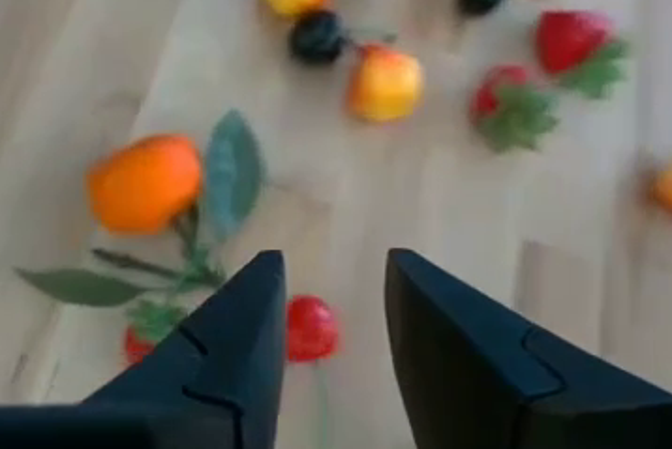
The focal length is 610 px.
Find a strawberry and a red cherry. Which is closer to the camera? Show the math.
Strawberry: pixel (579, 47), depth ~ 28.9 cm
Red cherry: pixel (312, 322), depth ~ 22.7 cm
Compare the depths: 22.7 < 28.9
Closer to the camera: red cherry
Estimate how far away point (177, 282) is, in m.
0.238
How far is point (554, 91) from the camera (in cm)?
30.2
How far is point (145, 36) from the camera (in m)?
0.268
